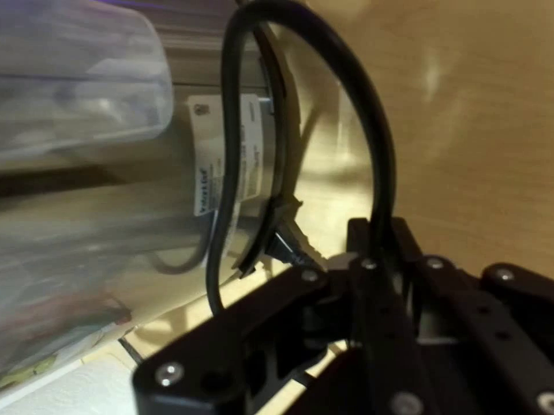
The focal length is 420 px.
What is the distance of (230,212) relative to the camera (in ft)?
0.754

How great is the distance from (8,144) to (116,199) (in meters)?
0.048

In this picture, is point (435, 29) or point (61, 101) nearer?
point (61, 101)

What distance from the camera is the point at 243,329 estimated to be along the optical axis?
0.322 feet

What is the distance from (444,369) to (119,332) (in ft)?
0.709

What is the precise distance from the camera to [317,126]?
0.291 m

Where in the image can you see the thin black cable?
(378, 144)

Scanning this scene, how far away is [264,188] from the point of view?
262 mm

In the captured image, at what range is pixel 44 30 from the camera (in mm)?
141

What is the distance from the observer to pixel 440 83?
238 mm

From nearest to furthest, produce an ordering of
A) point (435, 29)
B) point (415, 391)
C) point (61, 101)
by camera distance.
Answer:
1. point (415, 391)
2. point (61, 101)
3. point (435, 29)

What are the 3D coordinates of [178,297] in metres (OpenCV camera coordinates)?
(-0.061, 0.056, 0.269)

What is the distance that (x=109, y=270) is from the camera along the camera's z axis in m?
0.196

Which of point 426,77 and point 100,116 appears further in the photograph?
point 426,77

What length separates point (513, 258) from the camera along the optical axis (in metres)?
0.234

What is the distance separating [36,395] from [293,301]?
45.5cm

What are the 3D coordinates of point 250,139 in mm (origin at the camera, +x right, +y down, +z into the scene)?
(-14, -38, 238)
